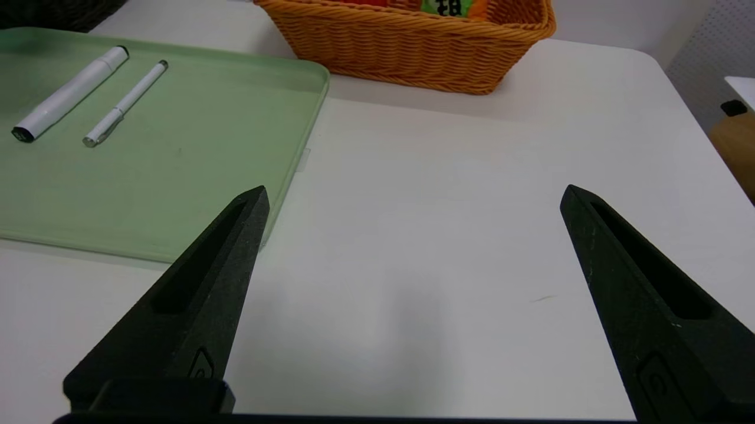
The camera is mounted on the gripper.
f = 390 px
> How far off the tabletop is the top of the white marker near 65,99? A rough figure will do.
around 16 mm
